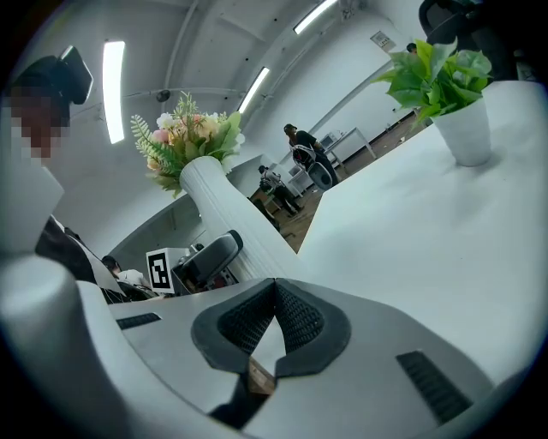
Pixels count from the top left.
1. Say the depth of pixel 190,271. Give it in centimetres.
Close to 14.5 centimetres.
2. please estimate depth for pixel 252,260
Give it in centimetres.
Approximately 15.3 centimetres.
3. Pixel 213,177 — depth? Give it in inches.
I'd say 7.4 inches.
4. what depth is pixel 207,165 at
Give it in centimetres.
That's 19.1 centimetres.
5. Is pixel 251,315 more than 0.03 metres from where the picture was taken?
yes
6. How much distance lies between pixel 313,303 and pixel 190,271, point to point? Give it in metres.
0.157 metres or so.
